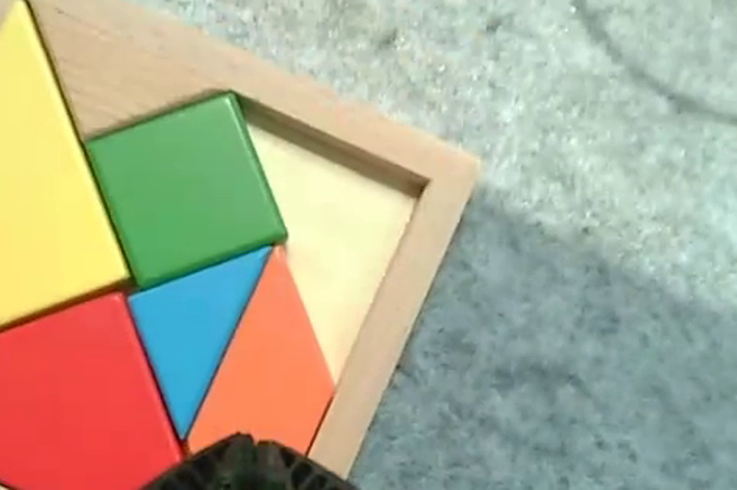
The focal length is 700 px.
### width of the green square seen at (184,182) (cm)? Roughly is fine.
3

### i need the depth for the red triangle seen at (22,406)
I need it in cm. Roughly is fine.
15

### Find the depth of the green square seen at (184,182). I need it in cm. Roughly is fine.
16

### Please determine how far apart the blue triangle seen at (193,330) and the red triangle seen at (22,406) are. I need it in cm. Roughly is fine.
4

